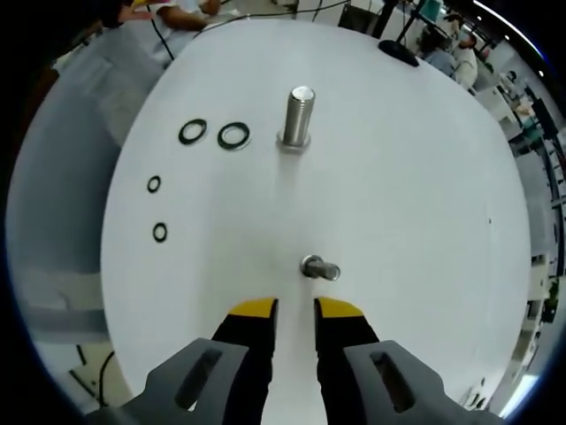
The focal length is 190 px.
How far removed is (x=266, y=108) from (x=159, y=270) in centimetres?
19.7

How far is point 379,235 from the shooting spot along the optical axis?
162 millimetres

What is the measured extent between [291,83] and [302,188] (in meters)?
0.146

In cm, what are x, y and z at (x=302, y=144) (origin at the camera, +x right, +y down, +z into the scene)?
(1.2, -6.5, 16.3)

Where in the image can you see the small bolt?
[320, 266]

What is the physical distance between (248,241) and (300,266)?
0.048m

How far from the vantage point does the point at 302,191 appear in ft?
0.537

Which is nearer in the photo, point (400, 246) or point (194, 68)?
point (400, 246)

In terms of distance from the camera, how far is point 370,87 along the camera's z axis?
0.211 metres

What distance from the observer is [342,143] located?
179 millimetres

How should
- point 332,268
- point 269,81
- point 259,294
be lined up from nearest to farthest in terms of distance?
1. point 332,268
2. point 259,294
3. point 269,81

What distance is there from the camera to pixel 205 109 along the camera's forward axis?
176 millimetres

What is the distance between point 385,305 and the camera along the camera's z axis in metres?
0.148

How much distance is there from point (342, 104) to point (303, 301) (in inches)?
8.66

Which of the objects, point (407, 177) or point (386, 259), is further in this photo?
point (407, 177)

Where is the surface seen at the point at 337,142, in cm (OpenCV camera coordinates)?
(5.0, -7.7, 17.9)

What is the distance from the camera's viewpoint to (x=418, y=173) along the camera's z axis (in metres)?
0.184

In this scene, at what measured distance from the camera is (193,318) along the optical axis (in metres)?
0.131
